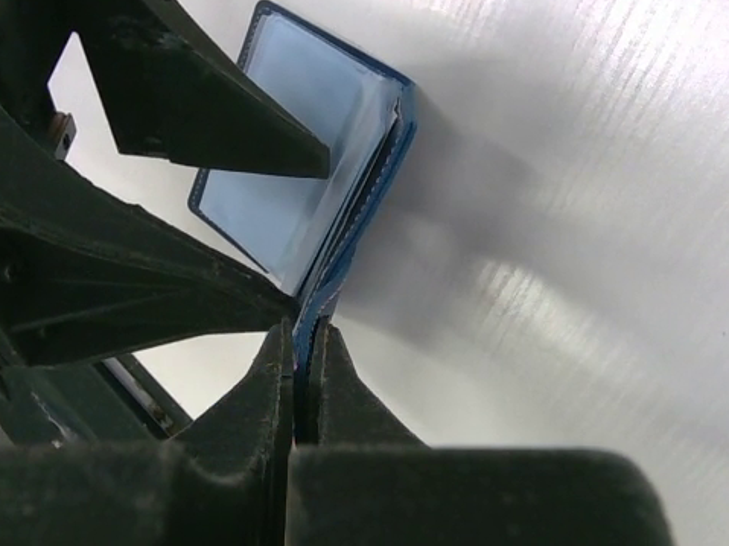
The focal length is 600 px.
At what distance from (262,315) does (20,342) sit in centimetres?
6.6

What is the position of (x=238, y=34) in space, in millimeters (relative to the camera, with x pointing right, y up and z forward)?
(-56, 106, 260)

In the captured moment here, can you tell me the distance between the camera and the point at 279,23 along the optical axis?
0.792ft

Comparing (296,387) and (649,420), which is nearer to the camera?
(296,387)

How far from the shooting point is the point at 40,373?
1.332 ft

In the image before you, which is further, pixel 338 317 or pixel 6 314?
pixel 338 317

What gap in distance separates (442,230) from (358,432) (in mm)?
143

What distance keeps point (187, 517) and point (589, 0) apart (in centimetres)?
18.9

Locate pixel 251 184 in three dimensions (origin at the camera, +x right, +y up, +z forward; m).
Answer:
(-0.050, 0.039, 0.260)

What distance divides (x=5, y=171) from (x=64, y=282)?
0.050 metres

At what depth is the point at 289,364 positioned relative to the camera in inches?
4.51

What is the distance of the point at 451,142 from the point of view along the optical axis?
0.692 feet

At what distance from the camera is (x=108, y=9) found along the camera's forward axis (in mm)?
166

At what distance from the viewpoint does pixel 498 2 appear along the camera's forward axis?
0.195 meters

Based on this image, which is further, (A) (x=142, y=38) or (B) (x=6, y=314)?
(A) (x=142, y=38)

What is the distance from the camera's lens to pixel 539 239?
0.200m

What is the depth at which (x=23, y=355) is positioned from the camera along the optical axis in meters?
0.159

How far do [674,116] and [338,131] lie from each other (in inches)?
4.45

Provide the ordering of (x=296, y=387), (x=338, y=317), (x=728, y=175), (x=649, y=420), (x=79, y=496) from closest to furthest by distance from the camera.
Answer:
1. (x=79, y=496)
2. (x=296, y=387)
3. (x=728, y=175)
4. (x=649, y=420)
5. (x=338, y=317)

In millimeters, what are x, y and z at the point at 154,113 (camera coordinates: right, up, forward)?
(-71, 54, 196)

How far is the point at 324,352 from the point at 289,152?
0.349ft

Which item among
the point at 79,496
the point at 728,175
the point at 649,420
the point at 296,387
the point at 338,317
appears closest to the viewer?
the point at 79,496

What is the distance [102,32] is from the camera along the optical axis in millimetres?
171
